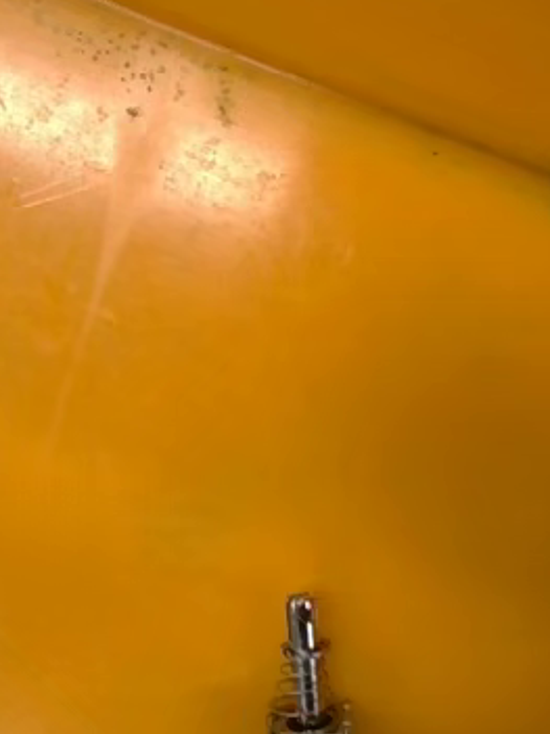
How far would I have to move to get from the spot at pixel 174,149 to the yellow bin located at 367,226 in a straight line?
Looks like 3.6 centimetres.
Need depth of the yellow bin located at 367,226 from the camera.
Around 14.9 centimetres.
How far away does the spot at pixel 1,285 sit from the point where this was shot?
Its depth is about 15.3 centimetres.
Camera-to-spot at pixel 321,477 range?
Approximately 15.2 centimetres.
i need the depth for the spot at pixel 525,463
The spot at pixel 525,463 sits about 15.0 centimetres away.
